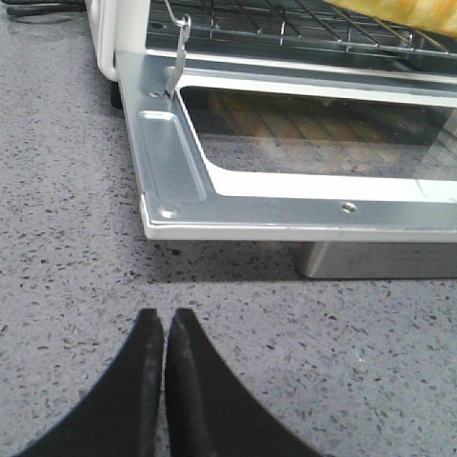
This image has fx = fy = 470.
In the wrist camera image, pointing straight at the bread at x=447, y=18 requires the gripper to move up.
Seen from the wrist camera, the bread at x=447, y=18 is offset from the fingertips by 17 centimeters right.
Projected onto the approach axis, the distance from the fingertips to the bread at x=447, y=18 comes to 21 centimeters.
